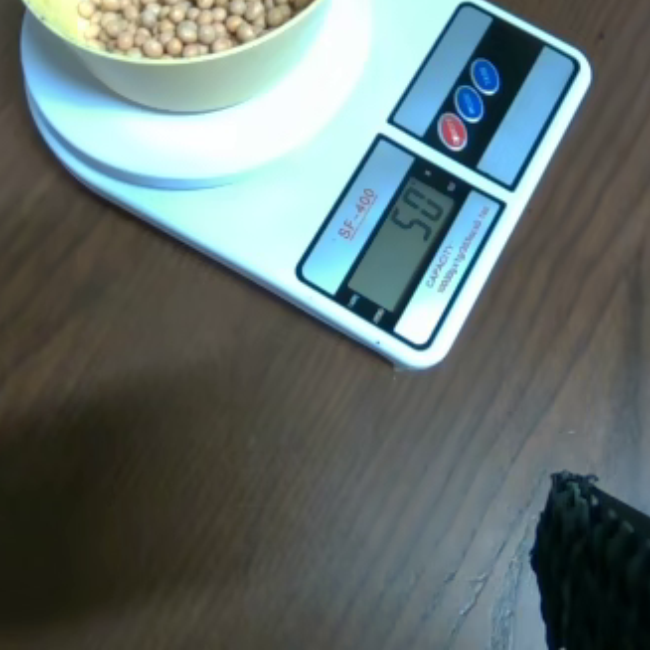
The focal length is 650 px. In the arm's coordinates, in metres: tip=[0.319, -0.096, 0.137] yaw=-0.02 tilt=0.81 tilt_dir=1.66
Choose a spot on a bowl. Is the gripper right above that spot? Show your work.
Bowl: at (177, 80)
Spot straight below the gripper: (280, 526)
Error right in the picture ≈ -0.028 m
Error up in the picture ≈ 0.135 m
Picture right, in the arm's axes = (cos(yaw), sin(yaw)) = (cos(-0.02), sin(-0.02)) = (1.000, -0.020)
Picture up, in the arm's axes = (-sin(yaw), cos(yaw)) = (0.020, 1.000)
Move = error right * picture right + error up * picture up = -0.028 * (1.000, -0.020) + 0.135 * (0.020, 1.000) = (-0.025, 0.136) m
New position = tip + move = (0.319, -0.096) + (-0.025, 0.136) = (0.294, 0.040) m
Distance to move = sqrt((-0.025)^2 + 0.136^2) = 0.138 m
Lined up (within 0.02 m)? 0.138 >= 0.02, so no
